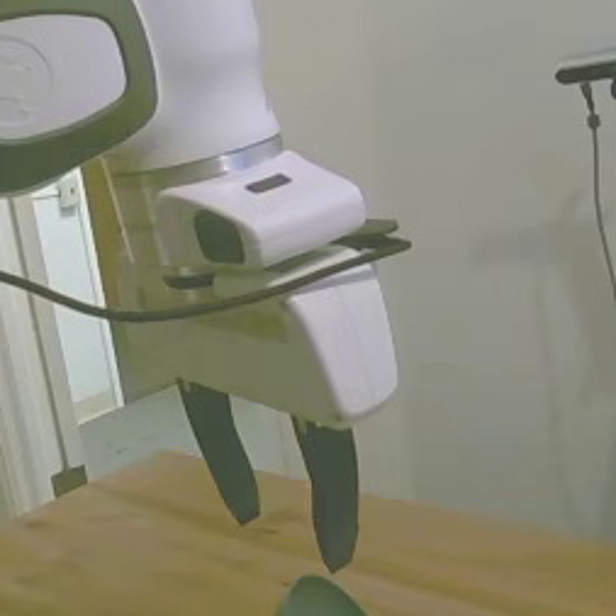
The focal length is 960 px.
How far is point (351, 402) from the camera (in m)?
0.418
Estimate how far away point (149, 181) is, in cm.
43.3
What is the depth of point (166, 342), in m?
0.531
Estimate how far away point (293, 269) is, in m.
0.411
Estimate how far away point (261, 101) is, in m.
0.448
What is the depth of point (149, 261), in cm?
45.4
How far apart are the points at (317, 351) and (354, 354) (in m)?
0.018
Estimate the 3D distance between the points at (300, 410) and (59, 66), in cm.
18.2
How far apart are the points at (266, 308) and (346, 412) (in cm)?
6.2
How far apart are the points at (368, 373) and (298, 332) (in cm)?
3.8
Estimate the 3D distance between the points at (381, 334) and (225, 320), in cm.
8.8
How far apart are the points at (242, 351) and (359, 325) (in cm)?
7.4
